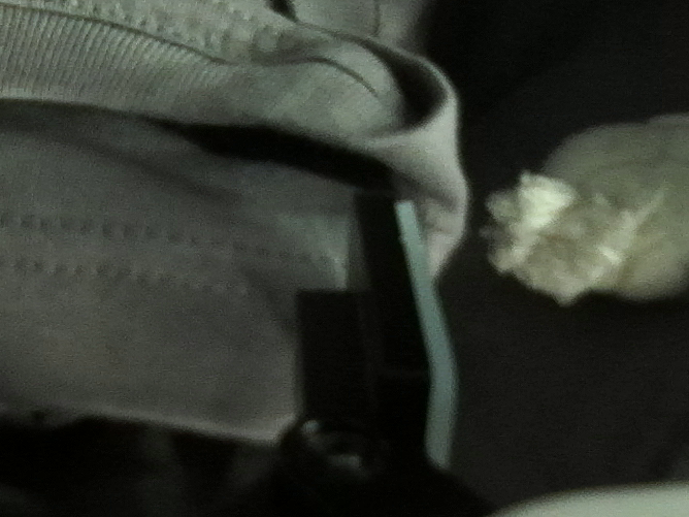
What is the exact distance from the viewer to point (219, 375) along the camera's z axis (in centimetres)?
16.4

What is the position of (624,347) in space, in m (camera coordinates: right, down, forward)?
(0.042, 0.013, 0.173)

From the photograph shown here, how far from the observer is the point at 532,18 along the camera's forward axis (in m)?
0.206

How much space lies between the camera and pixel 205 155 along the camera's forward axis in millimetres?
169

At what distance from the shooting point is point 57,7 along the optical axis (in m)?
0.154

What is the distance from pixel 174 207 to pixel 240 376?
2.7cm

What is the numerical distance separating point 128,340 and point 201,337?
1.1 cm

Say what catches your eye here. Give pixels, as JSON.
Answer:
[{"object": "rope knot", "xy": [656, 206]}]

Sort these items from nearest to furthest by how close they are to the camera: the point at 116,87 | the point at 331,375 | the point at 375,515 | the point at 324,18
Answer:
1. the point at 375,515
2. the point at 331,375
3. the point at 116,87
4. the point at 324,18

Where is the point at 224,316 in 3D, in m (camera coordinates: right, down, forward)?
(-0.018, 0.008, 0.162)

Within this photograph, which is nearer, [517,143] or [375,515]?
[375,515]

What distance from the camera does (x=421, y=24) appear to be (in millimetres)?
213

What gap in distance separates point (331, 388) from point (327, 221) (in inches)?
2.12

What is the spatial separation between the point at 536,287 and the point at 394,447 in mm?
83

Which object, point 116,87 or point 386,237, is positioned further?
point 116,87

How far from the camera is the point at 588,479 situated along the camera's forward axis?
0.166 m

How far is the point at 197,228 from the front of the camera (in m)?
0.161

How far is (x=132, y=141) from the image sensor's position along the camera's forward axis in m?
0.168
